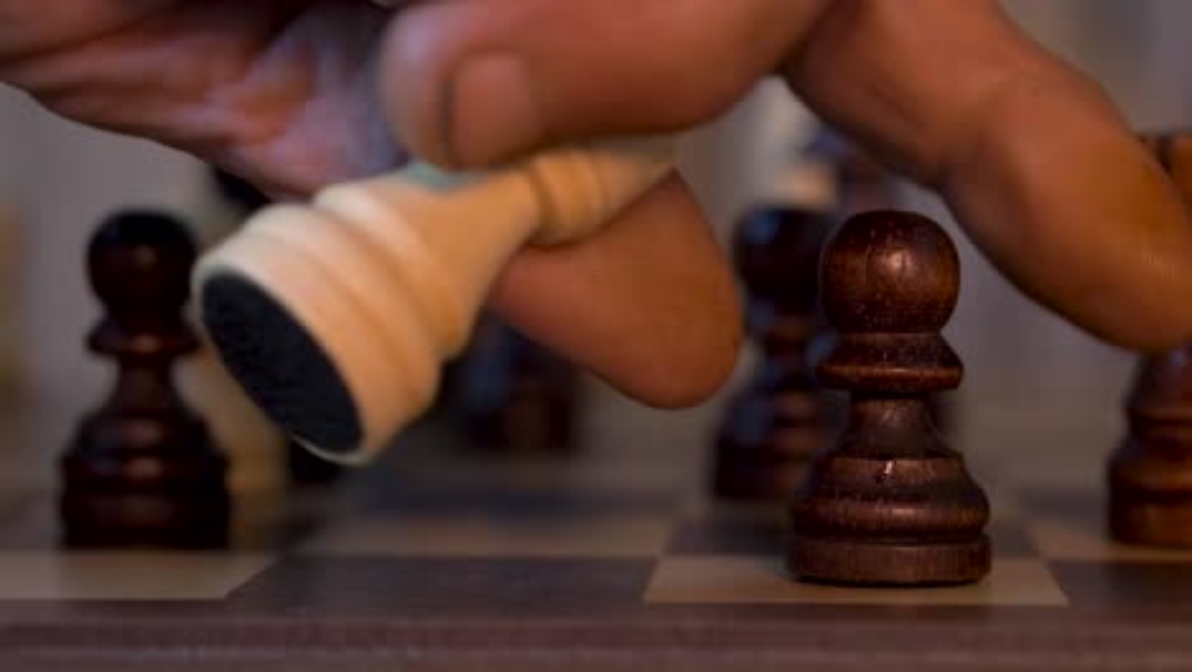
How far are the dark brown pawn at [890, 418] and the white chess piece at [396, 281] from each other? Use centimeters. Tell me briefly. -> About 7.6 cm.
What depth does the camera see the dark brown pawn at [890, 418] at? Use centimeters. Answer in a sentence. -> I'd say 41.0 cm.
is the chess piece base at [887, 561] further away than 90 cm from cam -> no
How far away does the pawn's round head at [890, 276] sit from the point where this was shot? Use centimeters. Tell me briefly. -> Close to 40.4 cm.
